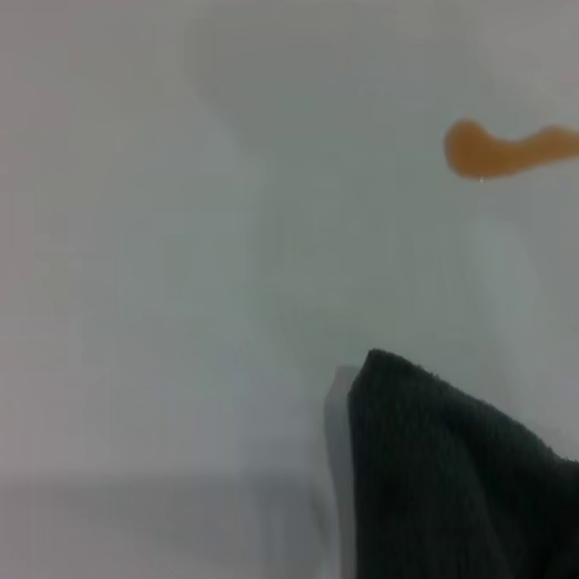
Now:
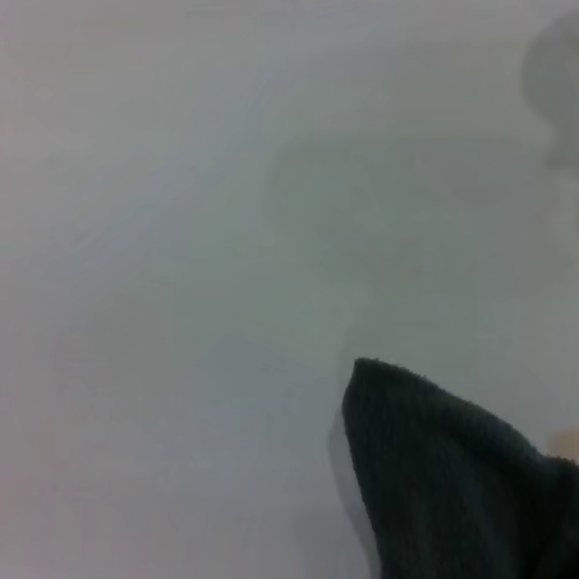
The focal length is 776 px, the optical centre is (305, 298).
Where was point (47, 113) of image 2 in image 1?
out of view
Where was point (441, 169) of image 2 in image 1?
out of view
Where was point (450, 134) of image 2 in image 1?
out of view
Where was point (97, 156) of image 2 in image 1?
out of view
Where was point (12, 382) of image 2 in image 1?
out of view
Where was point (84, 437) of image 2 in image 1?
[32, 15]
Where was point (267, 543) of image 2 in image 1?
[182, 143]
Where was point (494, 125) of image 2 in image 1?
out of view
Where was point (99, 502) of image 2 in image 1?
[34, 70]
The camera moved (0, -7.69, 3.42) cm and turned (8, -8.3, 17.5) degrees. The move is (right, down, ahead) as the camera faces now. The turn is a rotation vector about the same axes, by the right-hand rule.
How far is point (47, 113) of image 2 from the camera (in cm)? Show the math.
Match in image 1: out of view, so can't triangulate
Depth by eye ≈ 33.3 cm
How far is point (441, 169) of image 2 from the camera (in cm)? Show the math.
Match in image 1: out of view, so can't triangulate
Depth by eye ≈ 27.8 cm
